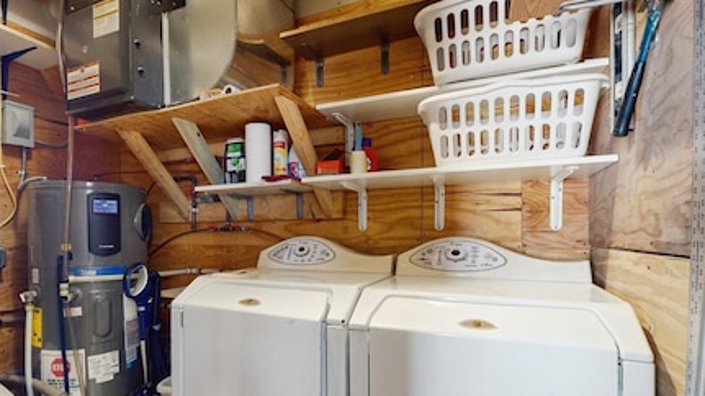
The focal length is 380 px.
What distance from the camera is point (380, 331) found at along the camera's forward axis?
3.47 feet

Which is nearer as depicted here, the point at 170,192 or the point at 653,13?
the point at 653,13

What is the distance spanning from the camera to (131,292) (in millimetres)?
1834

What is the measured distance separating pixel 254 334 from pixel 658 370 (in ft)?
3.51

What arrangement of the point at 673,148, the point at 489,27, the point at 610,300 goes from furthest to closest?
the point at 489,27 → the point at 610,300 → the point at 673,148

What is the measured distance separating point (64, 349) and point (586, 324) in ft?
6.84

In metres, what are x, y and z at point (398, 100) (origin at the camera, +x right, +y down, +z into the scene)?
(0.16, -0.37, 1.57)

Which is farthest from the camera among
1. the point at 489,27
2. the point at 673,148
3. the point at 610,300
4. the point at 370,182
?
the point at 370,182

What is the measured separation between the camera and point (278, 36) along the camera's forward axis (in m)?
1.91

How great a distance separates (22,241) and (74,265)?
514 millimetres

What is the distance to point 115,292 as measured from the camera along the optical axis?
176cm

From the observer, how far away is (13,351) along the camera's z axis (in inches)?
70.6

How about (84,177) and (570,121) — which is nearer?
(570,121)

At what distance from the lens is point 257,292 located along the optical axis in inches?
53.5

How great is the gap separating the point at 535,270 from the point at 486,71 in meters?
0.74

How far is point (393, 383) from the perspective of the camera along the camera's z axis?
1.02m

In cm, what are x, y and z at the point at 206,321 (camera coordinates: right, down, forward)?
(-53, 45, 129)

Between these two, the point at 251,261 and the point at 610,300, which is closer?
the point at 610,300

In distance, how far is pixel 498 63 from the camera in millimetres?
1334

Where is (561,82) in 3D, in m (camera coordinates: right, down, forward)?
(0.58, -0.32, 1.21)

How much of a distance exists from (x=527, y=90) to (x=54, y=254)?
208 centimetres

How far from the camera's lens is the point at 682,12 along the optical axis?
0.93 metres

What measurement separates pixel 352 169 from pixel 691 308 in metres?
1.04
